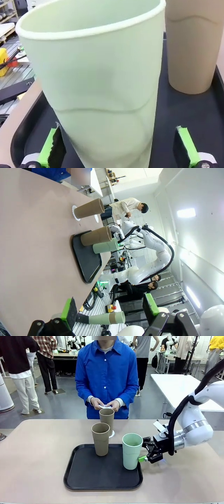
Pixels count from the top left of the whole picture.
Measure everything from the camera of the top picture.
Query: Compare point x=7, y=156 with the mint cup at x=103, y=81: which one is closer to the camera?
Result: Should be the mint cup at x=103, y=81.
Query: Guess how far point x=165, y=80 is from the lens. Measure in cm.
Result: Looks like 30.3 cm.
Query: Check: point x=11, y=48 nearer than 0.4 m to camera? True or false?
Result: False
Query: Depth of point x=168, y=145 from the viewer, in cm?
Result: 21.2 cm.
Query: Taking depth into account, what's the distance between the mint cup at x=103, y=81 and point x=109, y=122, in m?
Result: Approximately 0.031 m.
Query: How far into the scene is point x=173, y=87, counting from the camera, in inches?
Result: Depth: 11.2 in.
